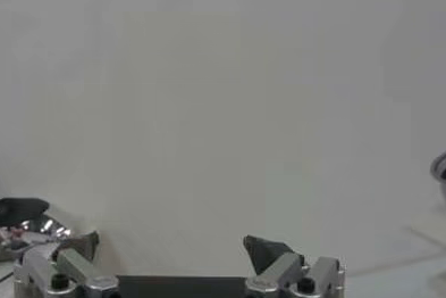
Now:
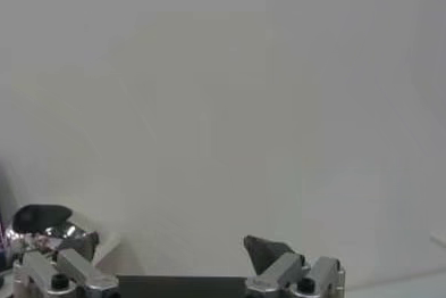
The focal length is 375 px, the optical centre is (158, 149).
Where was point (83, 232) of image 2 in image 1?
[60, 226]
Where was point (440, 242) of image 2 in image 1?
[415, 230]
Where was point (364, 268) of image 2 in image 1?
[342, 259]
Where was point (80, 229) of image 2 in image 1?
[57, 222]
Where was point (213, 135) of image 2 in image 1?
[193, 127]
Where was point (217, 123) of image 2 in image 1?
[196, 114]
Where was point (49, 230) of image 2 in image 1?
[25, 224]
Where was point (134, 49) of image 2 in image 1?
[112, 38]
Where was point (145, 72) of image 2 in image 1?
[124, 61]
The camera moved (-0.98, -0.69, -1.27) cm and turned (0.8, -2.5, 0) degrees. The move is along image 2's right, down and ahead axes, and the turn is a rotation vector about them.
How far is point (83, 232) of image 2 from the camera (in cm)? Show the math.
Same point in image 1: (60, 226)
Lens distortion: small
Corrected for the turn = (60, 226) rotated by (-0.8, 2.5, 0) degrees = (77, 231)
Parallax in x = 77 − 83 = -6 px, too small to triangulate
Depth by eye ≈ 76.6 cm
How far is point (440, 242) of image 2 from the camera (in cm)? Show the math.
Same point in image 1: (415, 230)
Lens distortion: small
Corrected for the turn = (415, 230) rotated by (-0.8, 2.5, 0) degrees = (441, 238)
Parallax in y = 238 − 242 = -4 px, too small to triangulate
Depth by eye ≈ 32.1 cm
